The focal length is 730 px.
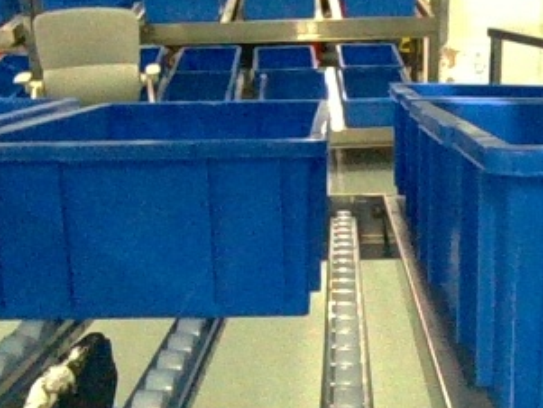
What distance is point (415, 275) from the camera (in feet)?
2.377

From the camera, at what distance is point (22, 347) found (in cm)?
67.3

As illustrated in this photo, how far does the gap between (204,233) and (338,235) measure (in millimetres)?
344

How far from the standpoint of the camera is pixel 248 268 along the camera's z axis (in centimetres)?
68.9

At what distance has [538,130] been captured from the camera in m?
0.719

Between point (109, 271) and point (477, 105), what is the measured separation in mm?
394

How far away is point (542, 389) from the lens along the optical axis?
1.370ft

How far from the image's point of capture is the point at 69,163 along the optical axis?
67.1 cm

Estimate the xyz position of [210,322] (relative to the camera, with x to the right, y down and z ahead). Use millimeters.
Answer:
(-57, 114, 717)

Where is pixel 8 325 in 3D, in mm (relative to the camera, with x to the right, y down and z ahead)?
(-257, 120, 751)

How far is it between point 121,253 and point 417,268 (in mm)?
293

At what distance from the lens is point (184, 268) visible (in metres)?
0.692

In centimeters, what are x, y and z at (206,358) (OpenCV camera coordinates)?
(-5.7, 14.0, 67.7)

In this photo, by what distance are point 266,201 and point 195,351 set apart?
0.148 metres

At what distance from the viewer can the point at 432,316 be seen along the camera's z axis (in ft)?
2.027

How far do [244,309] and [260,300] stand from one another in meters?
0.019

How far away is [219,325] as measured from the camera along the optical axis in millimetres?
747

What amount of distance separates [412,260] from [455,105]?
6.82 inches
